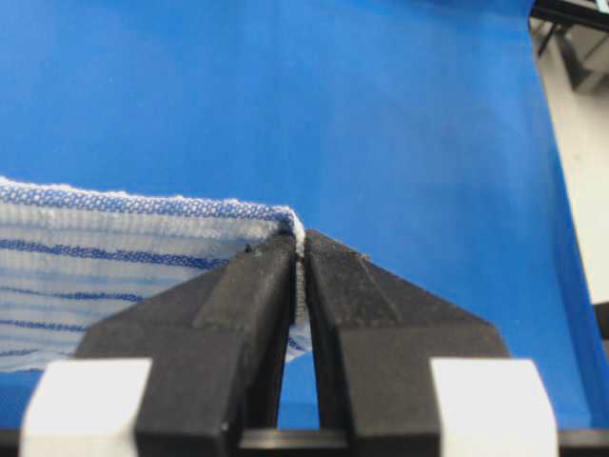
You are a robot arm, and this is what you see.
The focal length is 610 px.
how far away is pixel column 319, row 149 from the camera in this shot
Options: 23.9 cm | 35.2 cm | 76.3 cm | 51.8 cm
35.2 cm
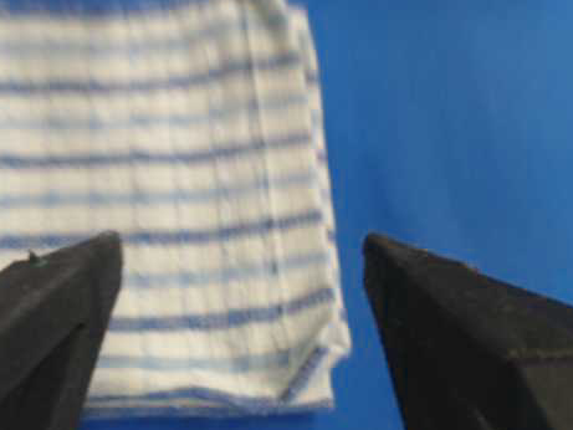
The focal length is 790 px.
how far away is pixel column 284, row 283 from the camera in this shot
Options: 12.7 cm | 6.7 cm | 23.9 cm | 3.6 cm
23.9 cm
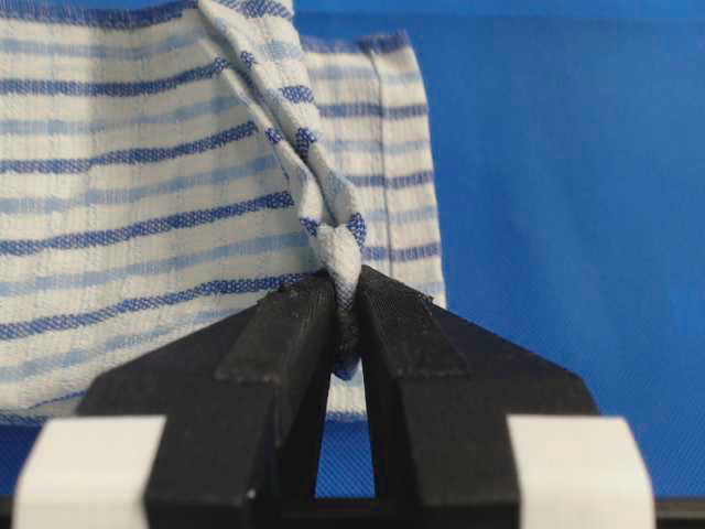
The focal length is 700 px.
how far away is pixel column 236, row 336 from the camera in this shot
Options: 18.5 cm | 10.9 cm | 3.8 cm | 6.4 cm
10.9 cm
